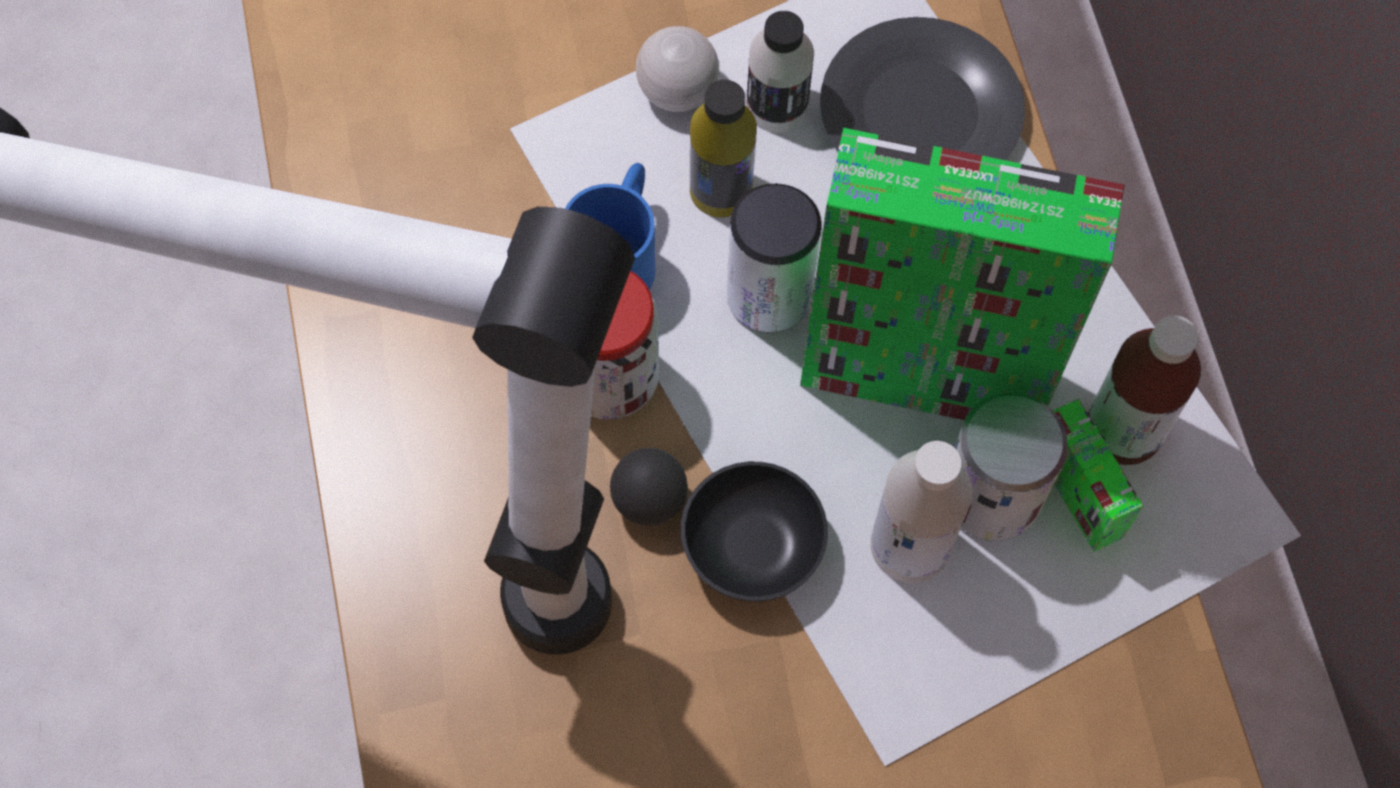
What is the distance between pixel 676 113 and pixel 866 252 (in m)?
0.360

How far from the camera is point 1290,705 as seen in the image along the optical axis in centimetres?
206.9

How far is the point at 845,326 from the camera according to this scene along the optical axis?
1388mm

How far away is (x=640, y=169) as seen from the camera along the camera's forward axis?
1.500 m

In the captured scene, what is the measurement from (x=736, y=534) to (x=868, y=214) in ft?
1.019

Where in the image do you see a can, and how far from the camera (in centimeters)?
[1009, 463], 135.7 centimeters

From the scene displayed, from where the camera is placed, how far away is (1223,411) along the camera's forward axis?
2.200 m

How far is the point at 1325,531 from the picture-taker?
6.611 feet

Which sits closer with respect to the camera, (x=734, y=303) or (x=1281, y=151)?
(x=734, y=303)

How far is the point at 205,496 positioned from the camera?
7.041 feet

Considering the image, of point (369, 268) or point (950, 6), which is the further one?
point (950, 6)

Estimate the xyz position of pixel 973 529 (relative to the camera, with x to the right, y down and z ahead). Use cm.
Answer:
(19.8, 9.8, 143.7)

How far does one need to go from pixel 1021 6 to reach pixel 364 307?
1171 mm

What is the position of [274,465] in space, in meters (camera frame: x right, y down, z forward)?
(-0.464, 0.078, 2.161)

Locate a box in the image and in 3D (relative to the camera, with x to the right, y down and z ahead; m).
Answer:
(952, 275), at (0.164, -0.077, 1.284)

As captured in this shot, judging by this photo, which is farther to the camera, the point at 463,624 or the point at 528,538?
the point at 463,624

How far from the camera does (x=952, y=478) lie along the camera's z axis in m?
1.292

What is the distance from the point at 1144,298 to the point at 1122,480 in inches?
35.34

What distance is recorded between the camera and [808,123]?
1.589 metres
